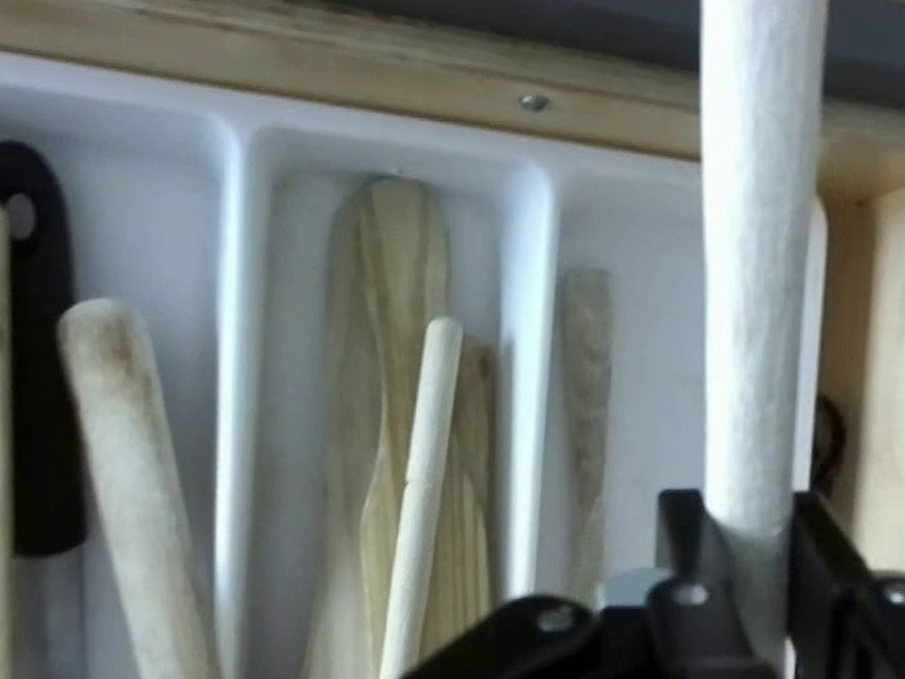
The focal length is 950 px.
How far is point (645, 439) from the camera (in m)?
0.35
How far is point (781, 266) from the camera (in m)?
0.14
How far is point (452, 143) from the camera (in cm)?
28.9
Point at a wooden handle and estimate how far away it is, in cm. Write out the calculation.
Pixel: (105, 345)
Edges: (114, 571), (190, 553)
Span in the image = √((190 - 114)² + (571 - 553)²) = 78 px
Real span ≈ 2.1 cm
Distance = focal length · real span / span in the image = 950 · 2.1 / 78 = 25.6 cm
